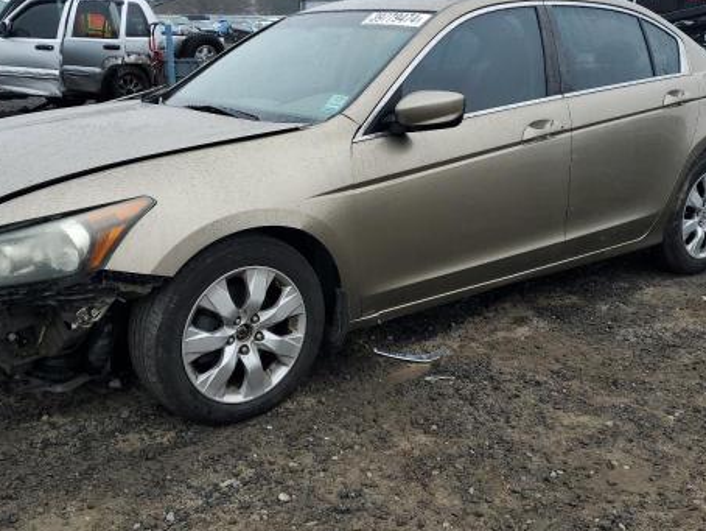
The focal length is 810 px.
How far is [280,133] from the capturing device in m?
3.12

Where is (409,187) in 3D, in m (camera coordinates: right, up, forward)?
(0.23, 0.32, 3.31)

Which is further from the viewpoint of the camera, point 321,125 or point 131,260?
point 321,125

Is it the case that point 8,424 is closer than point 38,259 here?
No

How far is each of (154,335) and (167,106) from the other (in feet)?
4.68

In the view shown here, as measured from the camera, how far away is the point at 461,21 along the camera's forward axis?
11.8 ft

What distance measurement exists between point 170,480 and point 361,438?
2.35 ft

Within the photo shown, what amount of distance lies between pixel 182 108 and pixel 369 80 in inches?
36.4

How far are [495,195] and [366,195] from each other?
72 centimetres

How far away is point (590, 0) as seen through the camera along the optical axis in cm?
422

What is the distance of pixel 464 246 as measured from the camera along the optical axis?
11.7 ft

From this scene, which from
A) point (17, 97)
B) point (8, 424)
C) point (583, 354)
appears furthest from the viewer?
point (17, 97)

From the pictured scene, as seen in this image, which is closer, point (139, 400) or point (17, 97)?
point (139, 400)

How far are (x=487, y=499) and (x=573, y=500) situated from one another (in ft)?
0.91

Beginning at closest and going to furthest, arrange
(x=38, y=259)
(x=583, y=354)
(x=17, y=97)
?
(x=38, y=259), (x=583, y=354), (x=17, y=97)

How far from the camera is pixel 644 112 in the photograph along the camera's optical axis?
4.23m

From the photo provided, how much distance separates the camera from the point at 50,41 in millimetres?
10874

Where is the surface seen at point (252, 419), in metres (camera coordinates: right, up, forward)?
(-0.39, -0.59, 3.12)

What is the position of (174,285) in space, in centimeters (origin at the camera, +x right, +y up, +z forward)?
(-61, -7, 278)

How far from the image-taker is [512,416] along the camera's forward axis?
3.21 meters

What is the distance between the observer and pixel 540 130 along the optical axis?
12.3 feet

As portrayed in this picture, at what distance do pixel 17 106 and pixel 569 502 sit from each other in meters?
13.4

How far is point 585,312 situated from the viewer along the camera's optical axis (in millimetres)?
4308
